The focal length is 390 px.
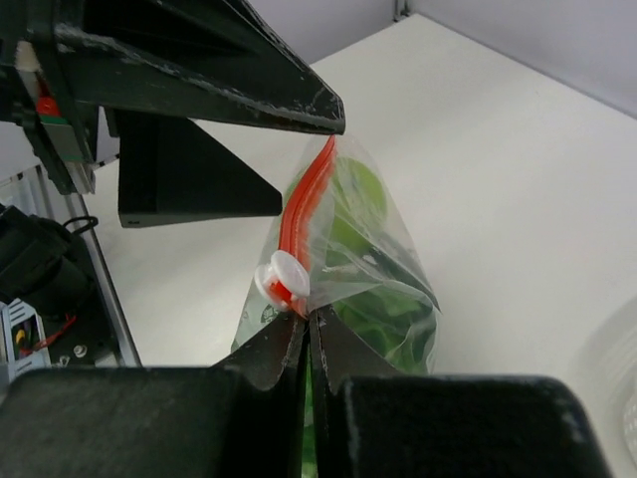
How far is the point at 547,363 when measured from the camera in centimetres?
36.2

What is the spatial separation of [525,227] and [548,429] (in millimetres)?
478

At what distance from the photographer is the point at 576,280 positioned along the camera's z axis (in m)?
0.406

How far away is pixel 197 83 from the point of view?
10.6 centimetres

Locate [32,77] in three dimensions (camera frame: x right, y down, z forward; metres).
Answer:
(-0.077, -0.045, 0.104)

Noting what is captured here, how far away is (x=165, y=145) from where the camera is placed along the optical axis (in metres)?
0.189

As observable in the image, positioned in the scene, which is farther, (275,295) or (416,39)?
(416,39)

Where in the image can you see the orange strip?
(311,195)

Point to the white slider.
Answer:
(279, 279)

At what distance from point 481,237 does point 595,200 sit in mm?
150

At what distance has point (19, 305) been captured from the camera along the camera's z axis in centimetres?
48.3

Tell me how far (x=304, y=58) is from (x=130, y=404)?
84.3 centimetres

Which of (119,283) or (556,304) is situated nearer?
(556,304)

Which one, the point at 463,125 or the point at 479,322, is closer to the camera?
the point at 479,322

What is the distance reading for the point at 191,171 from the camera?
18.9 centimetres

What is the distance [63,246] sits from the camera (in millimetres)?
406

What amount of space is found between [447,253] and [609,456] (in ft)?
0.745

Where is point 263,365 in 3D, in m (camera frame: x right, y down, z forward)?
(-0.011, 0.024, 0.077)

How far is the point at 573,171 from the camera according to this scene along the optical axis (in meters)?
0.492
